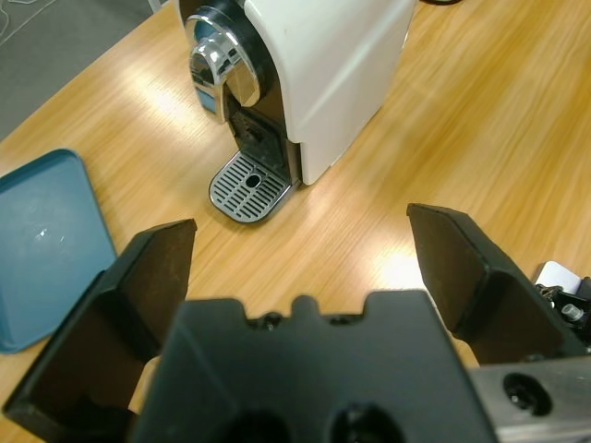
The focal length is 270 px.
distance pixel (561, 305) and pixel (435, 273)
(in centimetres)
27.5
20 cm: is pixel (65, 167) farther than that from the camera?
Yes.
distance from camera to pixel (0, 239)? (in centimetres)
34.3
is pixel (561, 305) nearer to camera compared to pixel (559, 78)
Yes.
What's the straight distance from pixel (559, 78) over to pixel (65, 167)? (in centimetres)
72.4
